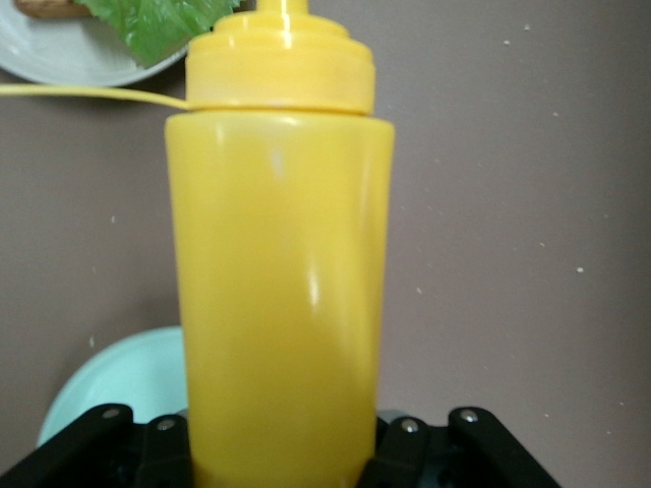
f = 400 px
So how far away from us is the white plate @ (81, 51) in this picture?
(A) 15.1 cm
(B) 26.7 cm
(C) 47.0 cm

B

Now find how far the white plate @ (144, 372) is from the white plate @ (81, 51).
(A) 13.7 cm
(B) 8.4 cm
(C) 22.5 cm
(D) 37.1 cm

C

